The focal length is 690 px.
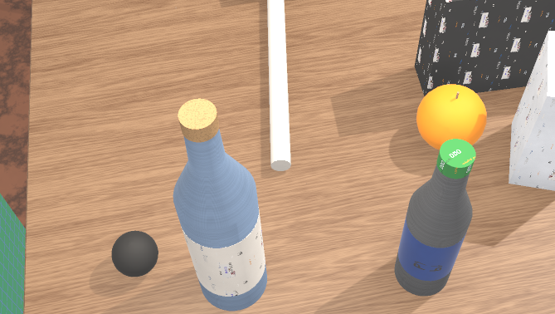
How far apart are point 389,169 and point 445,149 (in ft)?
0.877

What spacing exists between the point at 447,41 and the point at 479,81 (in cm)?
10.0

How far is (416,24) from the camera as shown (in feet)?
3.258

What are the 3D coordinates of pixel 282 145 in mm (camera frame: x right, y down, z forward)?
(6, -14, 850)

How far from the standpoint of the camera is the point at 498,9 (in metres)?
0.794

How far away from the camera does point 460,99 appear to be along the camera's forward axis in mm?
814

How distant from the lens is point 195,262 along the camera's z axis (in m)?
0.686

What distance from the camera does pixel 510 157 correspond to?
0.852 metres

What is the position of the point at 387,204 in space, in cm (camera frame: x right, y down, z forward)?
(13.1, 5.7, 82.5)

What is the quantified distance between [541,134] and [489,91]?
0.179m

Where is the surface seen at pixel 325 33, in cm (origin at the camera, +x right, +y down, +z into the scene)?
(6.9, -17.6, 99.0)

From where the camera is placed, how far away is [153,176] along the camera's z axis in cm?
86.2

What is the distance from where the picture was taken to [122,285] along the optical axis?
779 millimetres

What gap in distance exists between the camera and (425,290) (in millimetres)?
744

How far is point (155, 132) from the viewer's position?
0.901 meters

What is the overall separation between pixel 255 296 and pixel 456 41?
0.383m
